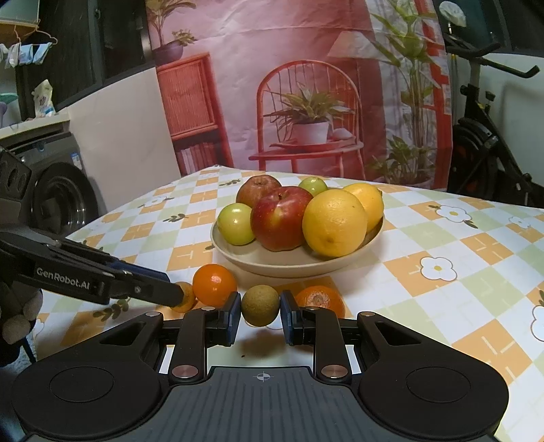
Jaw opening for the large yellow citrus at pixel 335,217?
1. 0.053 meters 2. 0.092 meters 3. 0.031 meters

1.

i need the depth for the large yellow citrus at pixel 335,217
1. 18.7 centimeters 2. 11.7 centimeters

1.

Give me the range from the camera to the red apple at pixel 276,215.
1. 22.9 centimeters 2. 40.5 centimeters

1.

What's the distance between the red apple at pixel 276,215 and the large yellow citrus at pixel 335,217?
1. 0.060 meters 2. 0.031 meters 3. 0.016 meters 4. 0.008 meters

1.

